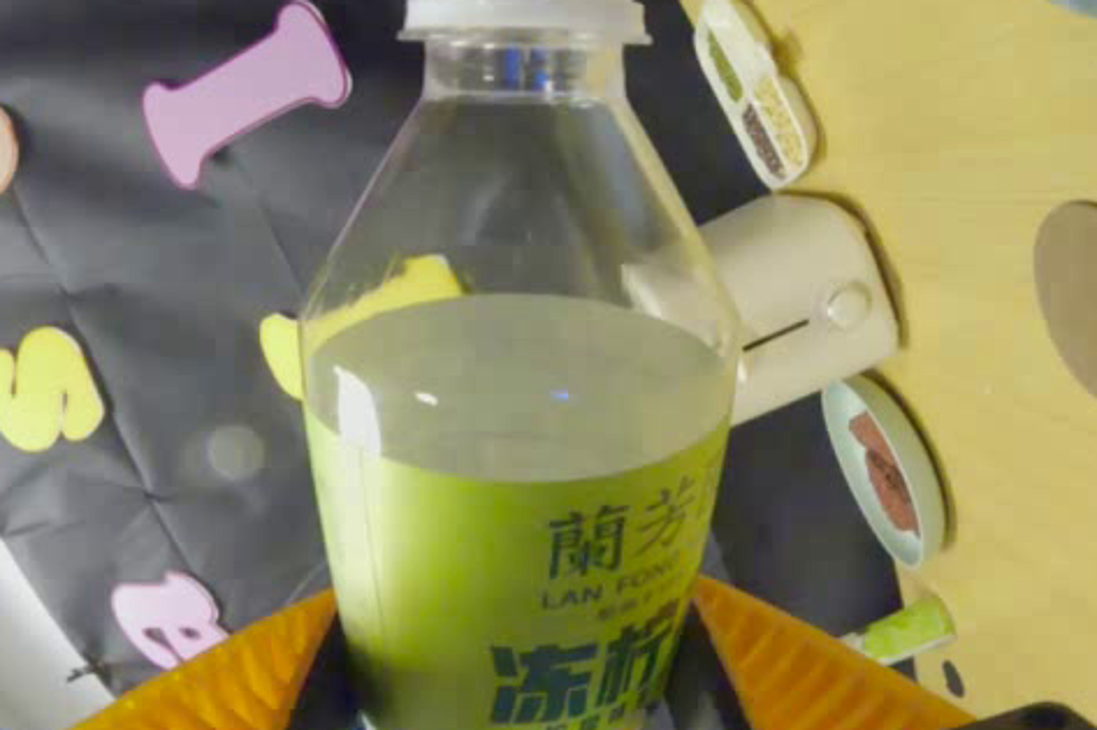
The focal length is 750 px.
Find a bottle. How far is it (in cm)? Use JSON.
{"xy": [520, 330], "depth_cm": 7.9}
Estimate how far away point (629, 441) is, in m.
0.08
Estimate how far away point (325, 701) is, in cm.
9.5
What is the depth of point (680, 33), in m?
0.77
